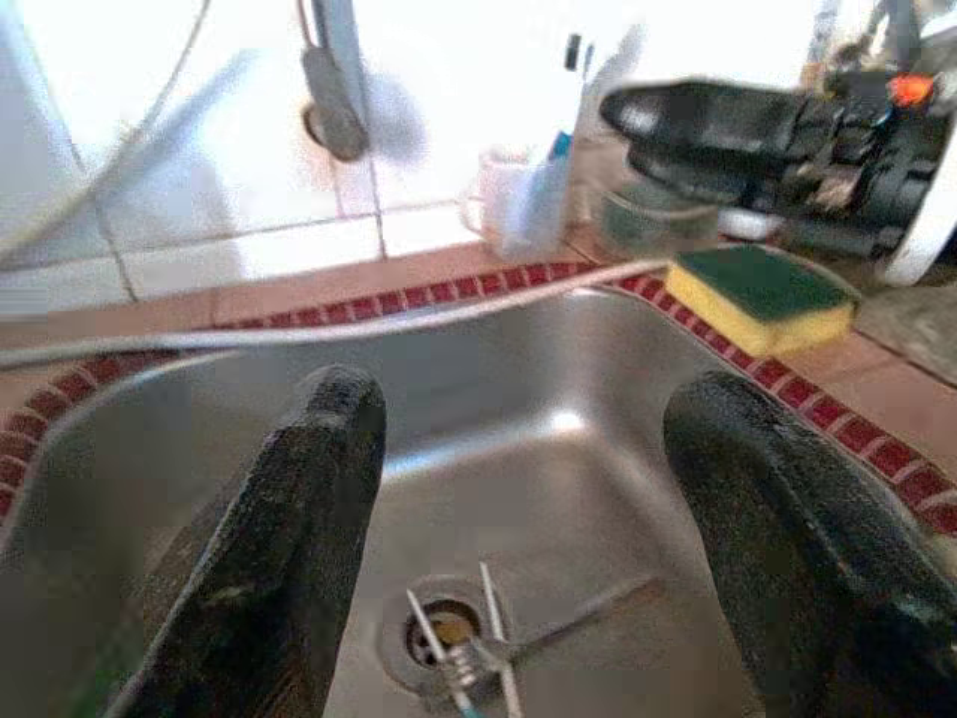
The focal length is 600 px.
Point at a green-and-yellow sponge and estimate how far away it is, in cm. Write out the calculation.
Location: (763, 293)
Edges: (675, 260), (842, 337)
Size in the image = sqrt((842 - 675)**2 + (337 - 260)**2) = 184 px
Actual size ~ 11.2 cm
Depth = focal length * actual size / size in the image = 600 * 11.2 / 184 = 36.5 cm
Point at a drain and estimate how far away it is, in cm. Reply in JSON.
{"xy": [443, 630], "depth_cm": 39.2}
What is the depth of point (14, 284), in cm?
40.8
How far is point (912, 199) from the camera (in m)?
0.194
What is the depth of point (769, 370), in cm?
34.9
